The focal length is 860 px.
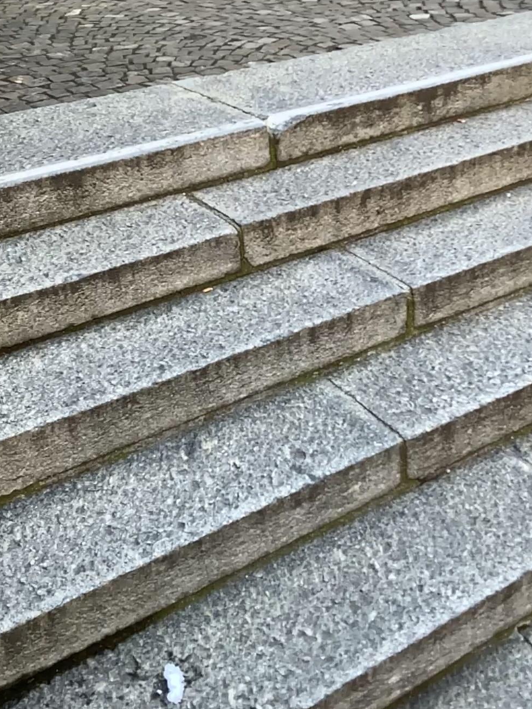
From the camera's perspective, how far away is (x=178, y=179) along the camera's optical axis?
2455 millimetres

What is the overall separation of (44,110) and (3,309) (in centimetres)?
109

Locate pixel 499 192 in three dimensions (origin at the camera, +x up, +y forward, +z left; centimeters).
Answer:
(52, 271, -75)

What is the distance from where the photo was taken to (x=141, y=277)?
2.19m

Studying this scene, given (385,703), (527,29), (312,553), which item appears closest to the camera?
(385,703)

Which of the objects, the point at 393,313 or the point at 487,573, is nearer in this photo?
the point at 487,573

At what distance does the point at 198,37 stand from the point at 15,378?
7.63ft

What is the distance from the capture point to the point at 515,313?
93.7 inches

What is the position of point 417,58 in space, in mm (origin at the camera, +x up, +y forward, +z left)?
(1137, 3212, -584)

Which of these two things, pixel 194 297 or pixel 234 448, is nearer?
pixel 234 448

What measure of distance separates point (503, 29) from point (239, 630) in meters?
2.82

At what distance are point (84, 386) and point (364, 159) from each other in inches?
48.5

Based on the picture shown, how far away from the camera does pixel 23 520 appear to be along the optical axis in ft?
5.81

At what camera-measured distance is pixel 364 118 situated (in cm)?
278

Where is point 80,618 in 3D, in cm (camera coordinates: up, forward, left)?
(-49, 165, 35)

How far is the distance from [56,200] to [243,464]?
934mm

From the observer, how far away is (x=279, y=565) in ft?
6.00

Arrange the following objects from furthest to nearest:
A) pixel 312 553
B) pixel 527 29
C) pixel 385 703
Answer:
pixel 527 29, pixel 312 553, pixel 385 703

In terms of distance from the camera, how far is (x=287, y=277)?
7.57ft

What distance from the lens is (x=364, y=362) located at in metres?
2.20

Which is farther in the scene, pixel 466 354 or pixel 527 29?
pixel 527 29

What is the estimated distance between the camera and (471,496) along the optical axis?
198cm

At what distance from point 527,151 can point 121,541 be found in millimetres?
1916
